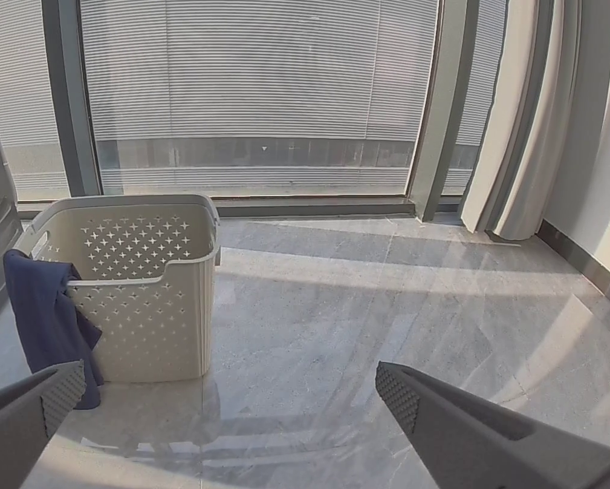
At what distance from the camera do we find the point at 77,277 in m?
0.454

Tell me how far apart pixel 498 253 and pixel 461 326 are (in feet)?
1.902

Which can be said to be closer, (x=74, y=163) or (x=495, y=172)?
(x=74, y=163)

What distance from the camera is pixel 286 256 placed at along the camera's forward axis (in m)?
1.124

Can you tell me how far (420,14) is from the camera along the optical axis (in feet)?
3.632

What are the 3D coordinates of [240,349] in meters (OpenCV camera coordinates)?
(-0.151, 0.265, 0.763)

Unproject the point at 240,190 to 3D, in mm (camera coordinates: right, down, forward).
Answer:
(-274, -236, 1336)

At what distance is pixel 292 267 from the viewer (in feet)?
3.521

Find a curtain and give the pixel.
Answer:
[525,47]

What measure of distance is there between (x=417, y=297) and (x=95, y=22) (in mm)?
1473

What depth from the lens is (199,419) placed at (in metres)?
0.589

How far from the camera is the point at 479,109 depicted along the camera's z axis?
1.315 m

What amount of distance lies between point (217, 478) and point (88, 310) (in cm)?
39.3

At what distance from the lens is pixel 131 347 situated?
0.538 meters

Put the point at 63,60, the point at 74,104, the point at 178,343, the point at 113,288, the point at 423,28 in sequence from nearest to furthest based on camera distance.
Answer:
1. the point at 113,288
2. the point at 178,343
3. the point at 63,60
4. the point at 74,104
5. the point at 423,28

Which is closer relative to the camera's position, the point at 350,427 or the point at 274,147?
the point at 350,427

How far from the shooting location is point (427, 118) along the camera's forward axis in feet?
4.444

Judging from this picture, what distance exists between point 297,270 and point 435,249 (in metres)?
0.614
